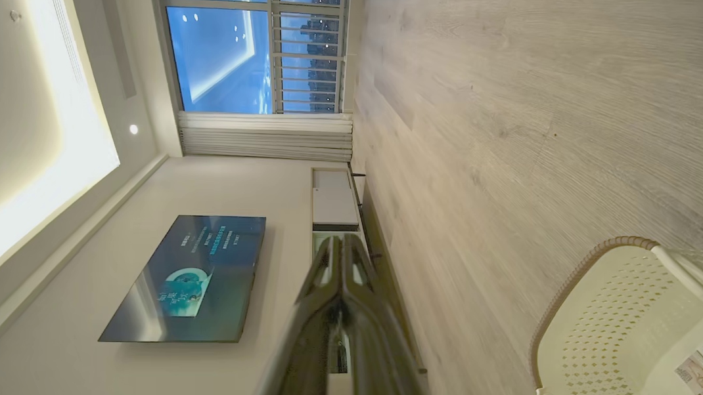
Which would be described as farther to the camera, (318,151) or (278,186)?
(318,151)

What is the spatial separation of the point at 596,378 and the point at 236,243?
2260 mm

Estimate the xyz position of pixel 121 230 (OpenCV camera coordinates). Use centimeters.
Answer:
(-191.5, 27.9, 264.3)

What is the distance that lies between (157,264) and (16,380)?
88.0 centimetres

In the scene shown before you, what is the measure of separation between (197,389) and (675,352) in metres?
1.77

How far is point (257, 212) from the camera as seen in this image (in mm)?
2944

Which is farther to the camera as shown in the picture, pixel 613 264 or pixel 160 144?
pixel 160 144

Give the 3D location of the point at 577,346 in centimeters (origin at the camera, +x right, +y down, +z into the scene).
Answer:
(34.6, 22.9, 51.1)

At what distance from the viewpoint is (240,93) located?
163.68 inches

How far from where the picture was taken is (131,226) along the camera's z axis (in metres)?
2.70

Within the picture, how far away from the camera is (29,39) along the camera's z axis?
2491 mm

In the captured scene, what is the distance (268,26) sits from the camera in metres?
3.89

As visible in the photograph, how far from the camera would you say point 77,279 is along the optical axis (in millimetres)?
2152

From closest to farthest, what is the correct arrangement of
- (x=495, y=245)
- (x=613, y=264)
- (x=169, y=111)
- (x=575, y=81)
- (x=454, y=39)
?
(x=613, y=264) < (x=575, y=81) < (x=495, y=245) < (x=454, y=39) < (x=169, y=111)

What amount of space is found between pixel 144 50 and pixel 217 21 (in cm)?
91.4

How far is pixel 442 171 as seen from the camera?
1307 mm

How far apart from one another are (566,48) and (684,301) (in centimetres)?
50.0

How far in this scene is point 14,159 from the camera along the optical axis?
2.32 m

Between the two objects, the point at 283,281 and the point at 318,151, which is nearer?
the point at 283,281

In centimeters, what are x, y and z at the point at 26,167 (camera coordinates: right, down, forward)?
(-256.0, -23.5, 241.8)

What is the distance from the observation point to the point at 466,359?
1106mm

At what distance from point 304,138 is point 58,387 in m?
3.07

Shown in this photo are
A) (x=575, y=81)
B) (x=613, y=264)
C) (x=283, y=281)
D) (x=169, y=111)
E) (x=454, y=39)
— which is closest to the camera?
(x=613, y=264)
